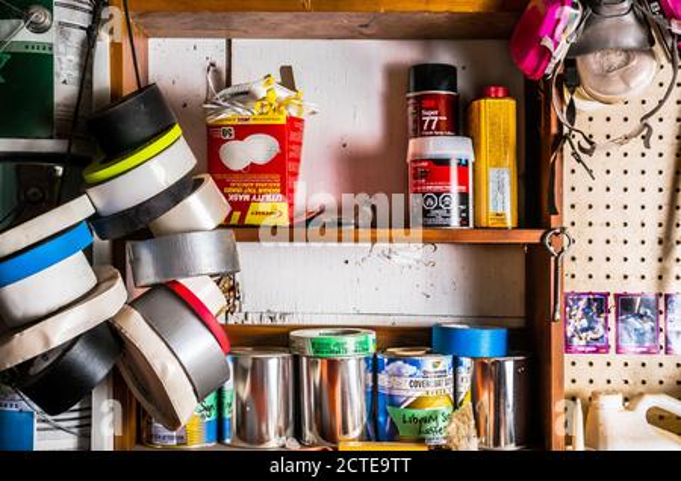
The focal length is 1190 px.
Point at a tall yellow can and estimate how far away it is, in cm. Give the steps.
Position in the image: (495, 158)
Endpoints: (492, 86), (497, 227)
Apparent span = √((497 − 492)² + (227 − 86)²) = 141 px
Actual span ≈ 17.4 cm
Depth = focal length × actual span ÷ apparent span = 1190 × 17.4 ÷ 141 = 146.9 cm
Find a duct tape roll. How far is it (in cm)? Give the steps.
Position in the image: (153, 371)
Endpoints: (121, 310), (182, 424)
Apparent span = √((182 − 121)² + (424 − 310)²) = 129 px
Actual span ≈ 14.6 cm
Depth = focal length × actual span ÷ apparent span = 1190 × 14.6 ÷ 129 = 134.7 cm
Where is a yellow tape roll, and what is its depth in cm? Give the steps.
Position in the image: (130, 159)
Endpoints: (85, 180), (180, 133)
Apparent span = √((180 − 85)² + (180 − 133)²) = 106 px
Actual span ≈ 12.0 cm
Depth = focal length × actual span ÷ apparent span = 1190 × 12.0 ÷ 106 = 134.7 cm
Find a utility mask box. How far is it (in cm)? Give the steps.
Position in the image: (256, 165)
Endpoints: (250, 115), (264, 224)
Apparent span = √((264 − 250)² + (224 − 115)²) = 110 px
Actual span ≈ 13.4 cm
Depth = focal length × actual span ÷ apparent span = 1190 × 13.4 ÷ 110 = 145.0 cm
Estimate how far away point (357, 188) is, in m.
1.574
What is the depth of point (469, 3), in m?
1.429
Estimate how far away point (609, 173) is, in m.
1.554
